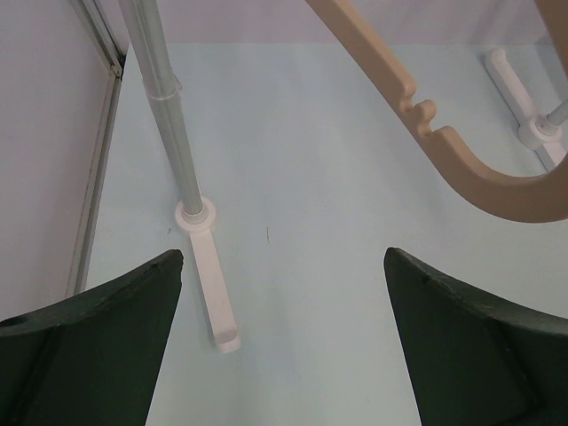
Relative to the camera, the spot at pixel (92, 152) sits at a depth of 562 mm.
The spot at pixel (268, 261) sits 478 mm from the camera.
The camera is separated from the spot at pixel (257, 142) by 556 mm.
